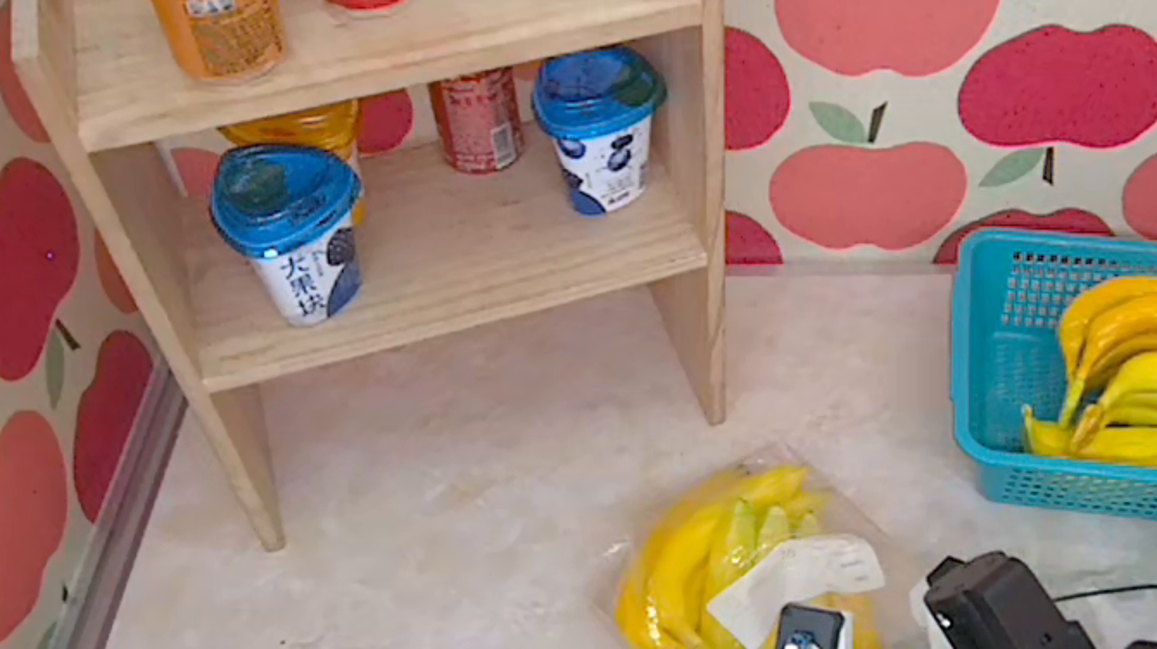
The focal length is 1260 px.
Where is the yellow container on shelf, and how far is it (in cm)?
(332, 125), 89.2 cm
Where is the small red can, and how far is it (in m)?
(479, 125), 0.961 m
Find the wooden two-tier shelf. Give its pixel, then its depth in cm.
(468, 161), 98.8 cm
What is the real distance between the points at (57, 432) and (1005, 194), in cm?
86.7
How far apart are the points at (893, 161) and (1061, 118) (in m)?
0.156
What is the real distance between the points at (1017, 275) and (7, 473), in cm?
83.6
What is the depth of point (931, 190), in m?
1.207
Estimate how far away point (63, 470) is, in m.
1.058
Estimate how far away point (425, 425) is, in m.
1.119
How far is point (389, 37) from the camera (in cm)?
77.2
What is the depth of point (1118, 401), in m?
1.056
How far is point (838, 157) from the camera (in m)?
1.178
